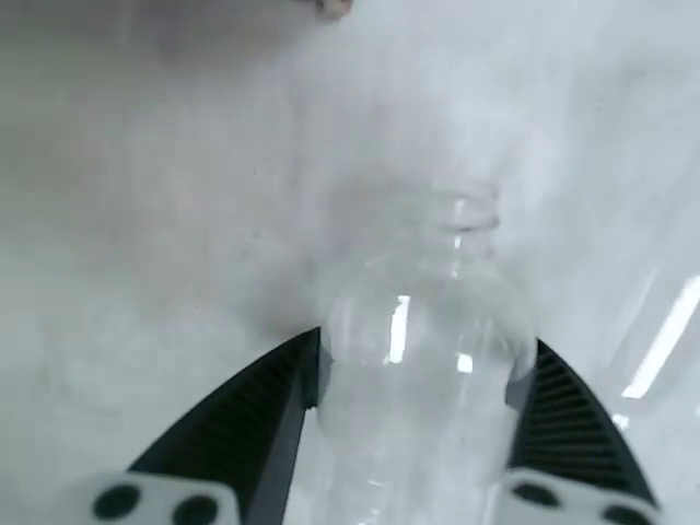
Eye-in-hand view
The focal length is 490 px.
what is distance of the topless bottle seen at [428, 377] to the camera
(Unit: inches) Format: JSON -> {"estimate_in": 4.9}
Of pixel [220, 418] and pixel [193, 221], which has the smaller depth? Format: JSON -> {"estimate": "pixel [220, 418]"}
Along the viewing direction, how far away is pixel [190, 15] (inches)? Format: JSON -> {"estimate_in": 3.8}
How far is the topless bottle seen at [428, 377] from pixel [120, 374] (inches)? Format: JSON -> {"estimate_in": 3.3}
Compare the depth of pixel [289, 276] and pixel [158, 51]. Which is farther? Format: JSON -> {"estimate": "pixel [289, 276]"}
How far away does pixel [1, 440] sit from the point where this was shot (inches)? Format: JSON -> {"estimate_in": 5.8}
How far from pixel [193, 221] is pixel [1, 440] (inches)? Format: JSON -> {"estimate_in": 3.9}
What's the distance from my viewpoint to pixel [120, 374] (inches)? Format: JSON -> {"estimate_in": 5.3}
